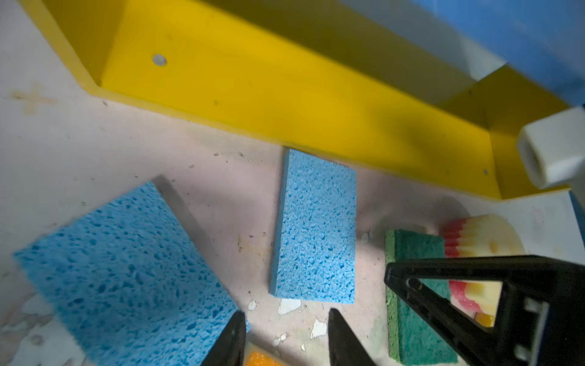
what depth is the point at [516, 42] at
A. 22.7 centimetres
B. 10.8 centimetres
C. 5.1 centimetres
B
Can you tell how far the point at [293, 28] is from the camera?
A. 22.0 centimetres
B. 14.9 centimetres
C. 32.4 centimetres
A
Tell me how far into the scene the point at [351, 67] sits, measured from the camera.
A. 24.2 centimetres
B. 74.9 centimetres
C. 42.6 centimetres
A
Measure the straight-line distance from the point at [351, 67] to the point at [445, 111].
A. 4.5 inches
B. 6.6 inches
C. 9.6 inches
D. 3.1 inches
B
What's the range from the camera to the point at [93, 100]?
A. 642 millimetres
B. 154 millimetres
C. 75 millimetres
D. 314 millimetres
B
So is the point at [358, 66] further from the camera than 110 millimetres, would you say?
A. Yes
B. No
A
